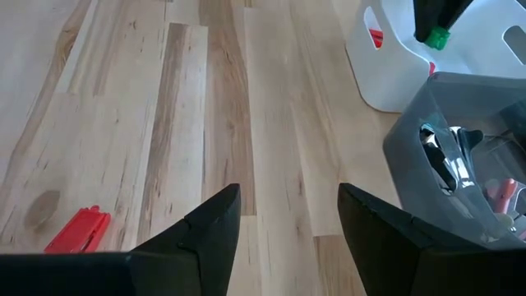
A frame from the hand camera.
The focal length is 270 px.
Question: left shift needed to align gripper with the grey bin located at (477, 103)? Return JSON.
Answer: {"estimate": false}

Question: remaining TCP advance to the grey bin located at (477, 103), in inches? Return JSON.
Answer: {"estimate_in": 6.9}

